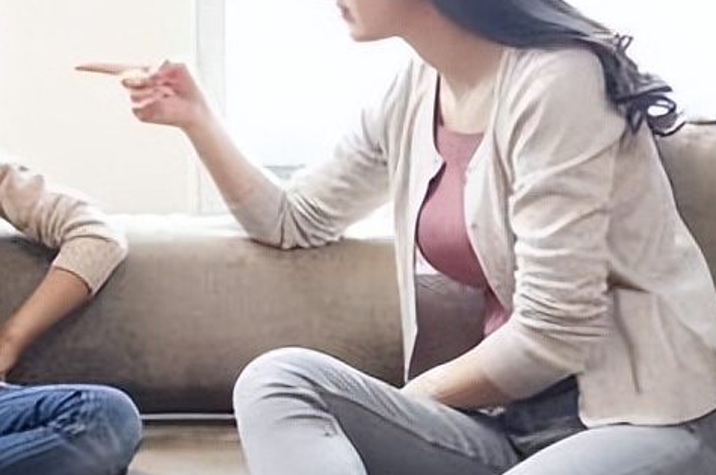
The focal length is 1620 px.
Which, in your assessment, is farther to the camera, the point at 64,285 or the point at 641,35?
the point at 641,35

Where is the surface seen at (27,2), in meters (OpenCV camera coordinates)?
(-0.51, -0.36, 2.49)

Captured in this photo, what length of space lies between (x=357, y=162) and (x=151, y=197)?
55cm

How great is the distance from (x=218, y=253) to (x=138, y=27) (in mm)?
557

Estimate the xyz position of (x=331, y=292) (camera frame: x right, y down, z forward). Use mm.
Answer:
(-34, 71, 2098)

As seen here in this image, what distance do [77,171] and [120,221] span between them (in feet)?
1.15

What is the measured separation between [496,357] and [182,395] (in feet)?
1.69

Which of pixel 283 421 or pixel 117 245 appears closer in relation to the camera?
pixel 283 421

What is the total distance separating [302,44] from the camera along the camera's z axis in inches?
107

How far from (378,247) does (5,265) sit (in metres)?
0.49

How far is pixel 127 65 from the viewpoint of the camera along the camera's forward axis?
7.18ft

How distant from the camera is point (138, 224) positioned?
2.17 metres

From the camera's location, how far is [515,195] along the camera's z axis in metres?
1.77

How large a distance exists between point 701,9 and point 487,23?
3.48ft

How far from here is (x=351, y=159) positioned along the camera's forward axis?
209 cm

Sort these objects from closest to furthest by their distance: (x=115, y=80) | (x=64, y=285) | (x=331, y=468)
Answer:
(x=331, y=468) → (x=64, y=285) → (x=115, y=80)

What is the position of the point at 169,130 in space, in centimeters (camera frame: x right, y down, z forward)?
(-29, -17, 252)

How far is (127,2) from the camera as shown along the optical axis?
2508 millimetres

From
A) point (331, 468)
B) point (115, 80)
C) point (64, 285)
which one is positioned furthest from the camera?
point (115, 80)

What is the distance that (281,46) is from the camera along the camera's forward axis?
2714mm

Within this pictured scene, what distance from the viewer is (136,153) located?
8.28 feet

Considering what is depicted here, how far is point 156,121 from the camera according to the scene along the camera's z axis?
83.0 inches
